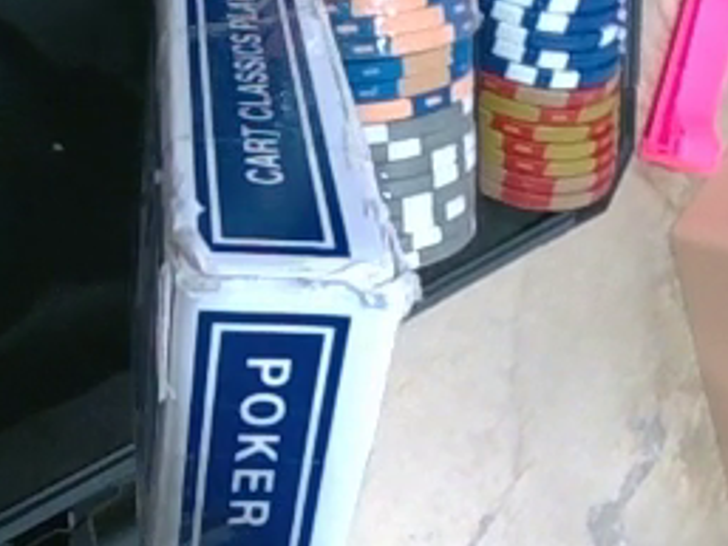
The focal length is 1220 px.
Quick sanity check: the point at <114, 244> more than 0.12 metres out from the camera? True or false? True.
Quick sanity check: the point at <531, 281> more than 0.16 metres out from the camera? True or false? True.
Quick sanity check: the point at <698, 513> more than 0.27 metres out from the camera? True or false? True.
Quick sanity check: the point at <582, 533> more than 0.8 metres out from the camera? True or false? False.
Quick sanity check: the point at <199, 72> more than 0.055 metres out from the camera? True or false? True.
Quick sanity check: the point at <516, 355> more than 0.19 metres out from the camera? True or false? True.
